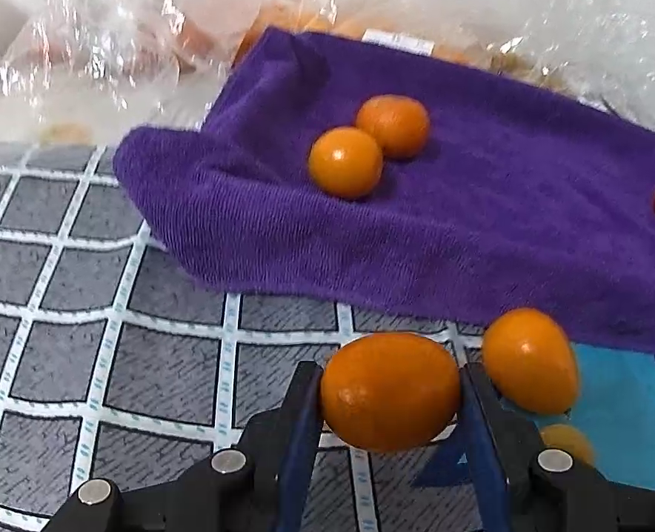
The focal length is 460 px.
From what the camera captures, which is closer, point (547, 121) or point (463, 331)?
point (463, 331)

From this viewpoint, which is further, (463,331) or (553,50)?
(553,50)

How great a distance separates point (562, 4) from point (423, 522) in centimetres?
43.8

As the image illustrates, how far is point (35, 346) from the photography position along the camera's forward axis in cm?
14.2

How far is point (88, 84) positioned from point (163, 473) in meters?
0.232

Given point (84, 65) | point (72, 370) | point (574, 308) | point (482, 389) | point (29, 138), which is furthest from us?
point (84, 65)

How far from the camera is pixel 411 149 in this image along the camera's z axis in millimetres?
237

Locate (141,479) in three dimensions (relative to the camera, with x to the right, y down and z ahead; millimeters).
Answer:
(-57, 62, 116)

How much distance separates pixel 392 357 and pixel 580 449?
0.074 meters

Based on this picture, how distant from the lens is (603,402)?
0.152 m

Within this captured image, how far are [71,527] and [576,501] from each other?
0.085 metres

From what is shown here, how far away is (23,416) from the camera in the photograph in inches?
4.81

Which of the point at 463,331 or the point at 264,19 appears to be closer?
the point at 463,331

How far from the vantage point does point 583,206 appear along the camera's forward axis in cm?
24.4

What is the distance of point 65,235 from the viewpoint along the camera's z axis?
0.179 m

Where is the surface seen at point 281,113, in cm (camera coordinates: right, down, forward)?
(-2.6, -8.0, 23.2)

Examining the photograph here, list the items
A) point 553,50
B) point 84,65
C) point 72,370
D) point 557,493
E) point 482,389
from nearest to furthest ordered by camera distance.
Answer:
point 557,493 < point 482,389 < point 72,370 < point 84,65 < point 553,50

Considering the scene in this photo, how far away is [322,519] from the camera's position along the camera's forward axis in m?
0.118

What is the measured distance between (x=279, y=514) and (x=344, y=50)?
303mm

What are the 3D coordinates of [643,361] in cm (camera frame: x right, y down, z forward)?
(14.2, 4.5, 16.8)

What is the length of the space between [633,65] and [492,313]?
0.349 metres

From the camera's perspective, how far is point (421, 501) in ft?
0.403

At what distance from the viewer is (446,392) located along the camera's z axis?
10.5 centimetres
